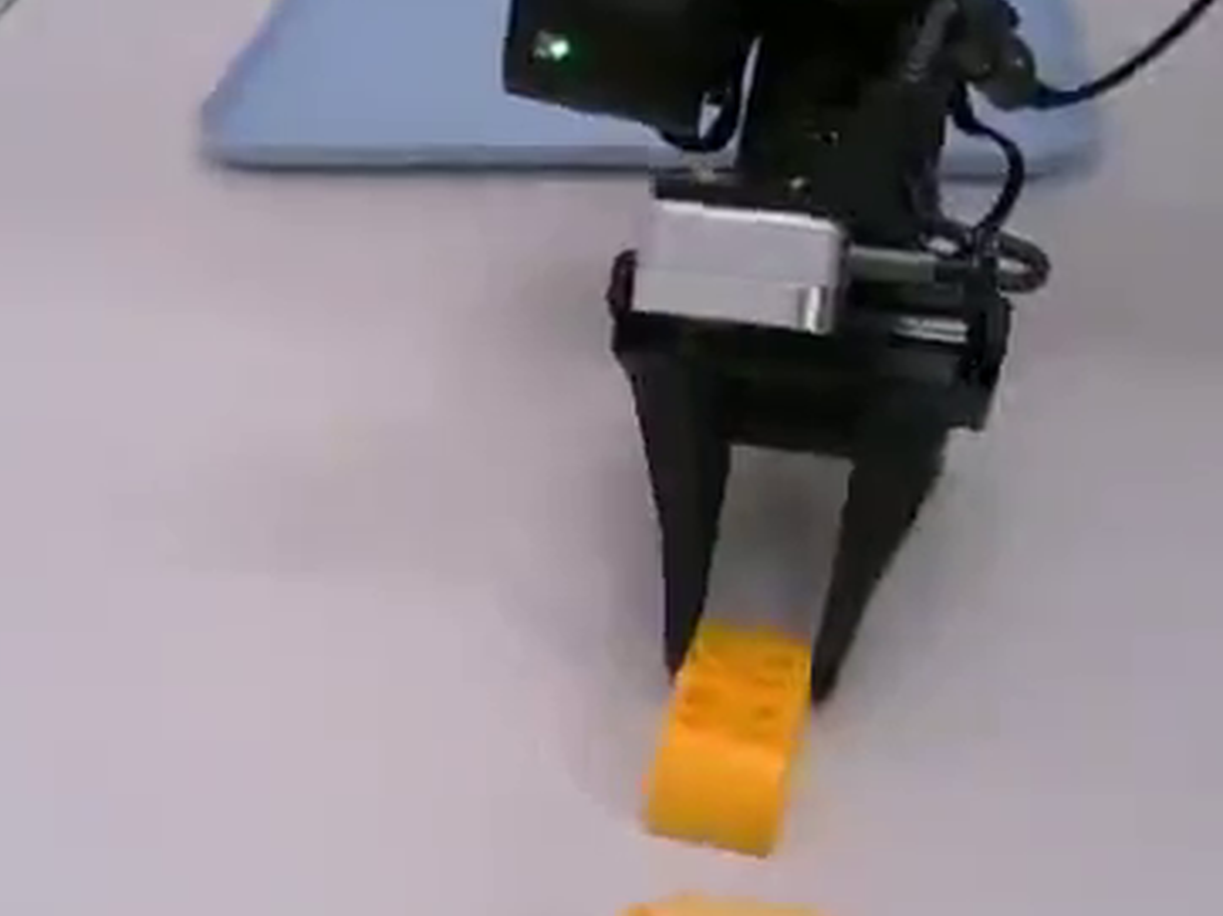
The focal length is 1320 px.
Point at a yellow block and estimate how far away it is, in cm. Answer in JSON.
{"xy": [717, 782], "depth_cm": 30.8}
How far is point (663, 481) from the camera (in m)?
0.33
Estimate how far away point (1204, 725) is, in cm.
33.2
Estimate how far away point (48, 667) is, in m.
0.37
